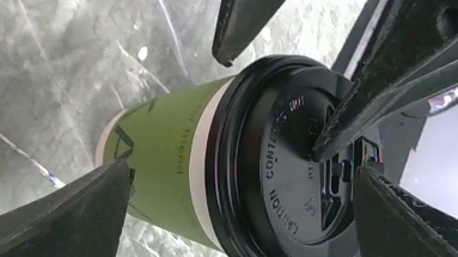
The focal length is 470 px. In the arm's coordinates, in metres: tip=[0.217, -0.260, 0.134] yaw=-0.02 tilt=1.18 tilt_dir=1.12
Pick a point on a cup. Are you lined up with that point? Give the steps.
Cup: at (215, 152)
Where the gripper would land if lowered vertically: (210, 174)
Gap right in the picture ≈ 0.003 m
Gap up in the picture ≈ 0.008 m
Picture right, in the arm's axes = (cos(yaw), sin(yaw)) = (cos(-0.02), sin(-0.02)) = (1.000, -0.020)
Picture up, in the arm's axes = (-sin(yaw), cos(yaw)) = (0.020, 1.000)
Move = gap right * picture right + gap up * picture up = 0.003 * (1.000, -0.020) + 0.008 * (0.020, 1.000) = (0.003, 0.008) m
New position = tip + move = (0.217, -0.260) + (0.003, 0.008) = (0.220, -0.252) m
Distance to move = sqrt(0.003^2 + 0.008^2) = 0.009 m
Lined up (within 0.02 m)? 0.009 < 0.02, so yes
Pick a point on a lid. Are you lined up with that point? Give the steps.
Lid: at (281, 208)
Where the gripper would land if lowered vertically: (210, 174)
Gap right in the picture ≈ 0.022 m
Gap up in the picture ≈ -0.012 m
Picture right, in the arm's axes = (cos(yaw), sin(yaw)) = (cos(-0.02), sin(-0.02)) = (1.000, -0.020)
Picture up, in the arm's axes = (-sin(yaw), cos(yaw)) = (0.020, 1.000)
Move = gap right * picture right + gap up * picture up = 0.022 * (1.000, -0.020) + (-0.012) * (0.020, 1.000) = (0.022, -0.012) m
New position = tip + move = (0.217, -0.260) + (0.022, -0.012) = (0.239, -0.272) m
Distance to move = sqrt(0.022^2 + (-0.012)^2) = 0.025 m
Lined up (within 0.02 m)? 0.025 >= 0.02, so no
